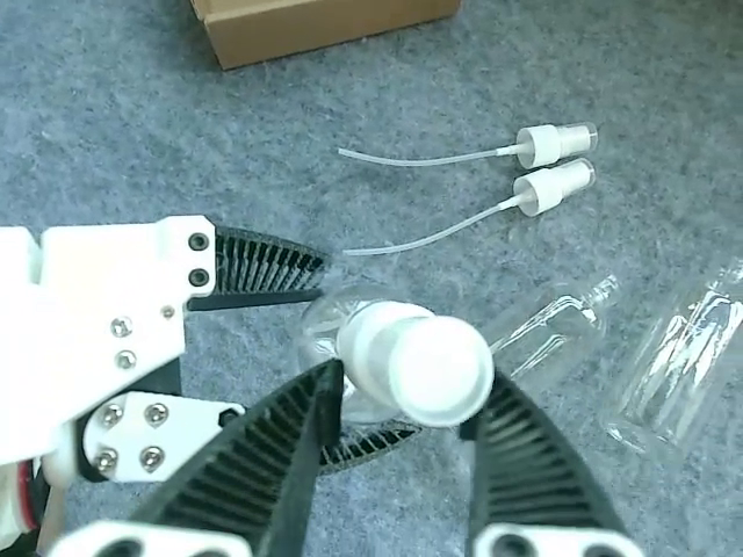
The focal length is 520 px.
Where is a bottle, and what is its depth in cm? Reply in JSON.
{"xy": [548, 331], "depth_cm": 28.0}
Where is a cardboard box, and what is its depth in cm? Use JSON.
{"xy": [249, 31], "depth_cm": 28.6}
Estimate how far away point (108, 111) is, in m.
0.302
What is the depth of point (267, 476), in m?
0.089
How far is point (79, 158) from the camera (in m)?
0.294
